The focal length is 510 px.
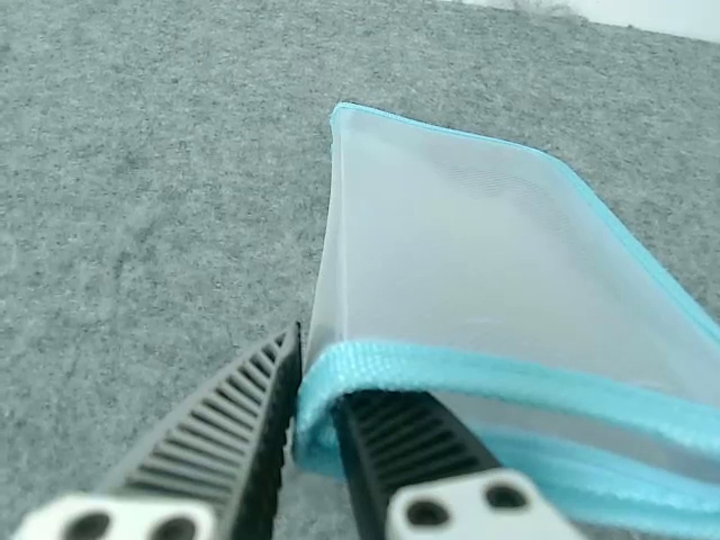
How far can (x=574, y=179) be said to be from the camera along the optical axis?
0.284 m

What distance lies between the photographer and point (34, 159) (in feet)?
0.883

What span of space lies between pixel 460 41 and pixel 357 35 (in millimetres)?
70

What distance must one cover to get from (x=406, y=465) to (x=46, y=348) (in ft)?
0.626

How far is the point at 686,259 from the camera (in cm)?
26.3

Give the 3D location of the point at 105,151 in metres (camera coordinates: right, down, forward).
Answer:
(-0.137, -0.064, 0.275)

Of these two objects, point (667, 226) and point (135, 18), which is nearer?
point (667, 226)

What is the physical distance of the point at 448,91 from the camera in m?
0.318

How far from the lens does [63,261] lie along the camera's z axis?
237mm

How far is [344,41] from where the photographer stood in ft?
1.109

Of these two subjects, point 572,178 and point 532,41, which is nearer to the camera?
point 572,178

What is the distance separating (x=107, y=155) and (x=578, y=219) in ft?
0.812

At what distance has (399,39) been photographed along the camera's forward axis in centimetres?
34.3

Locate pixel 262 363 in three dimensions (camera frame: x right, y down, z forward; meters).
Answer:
(-0.021, 0.021, 0.113)

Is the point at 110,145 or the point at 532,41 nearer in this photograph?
the point at 110,145

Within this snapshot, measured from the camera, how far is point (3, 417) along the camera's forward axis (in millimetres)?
199

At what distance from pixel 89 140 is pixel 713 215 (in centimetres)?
34.5
